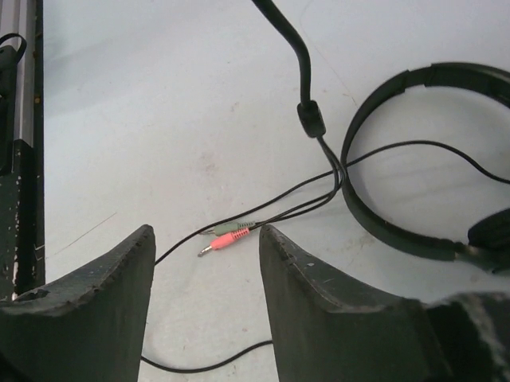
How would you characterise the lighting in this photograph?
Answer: The scene is evenly lit with soft, fairly diffuse light.
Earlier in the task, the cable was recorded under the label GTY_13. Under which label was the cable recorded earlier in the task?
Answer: GTY_13
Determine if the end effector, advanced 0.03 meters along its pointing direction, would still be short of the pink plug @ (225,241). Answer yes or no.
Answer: Yes.
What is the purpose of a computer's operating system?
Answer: It manages the computer's hardware and allows other programs to run.
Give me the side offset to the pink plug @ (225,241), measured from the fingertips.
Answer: With respect to the gripper tips, the lateral displacement of the pink plug @ (225,241) is 0.016 meters to the right.
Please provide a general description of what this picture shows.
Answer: Two dark gripper fingers are positioned over a pale surface on which lie black cables, a pink plug beside a greenish one, and a curved black band resembling part of a headset.
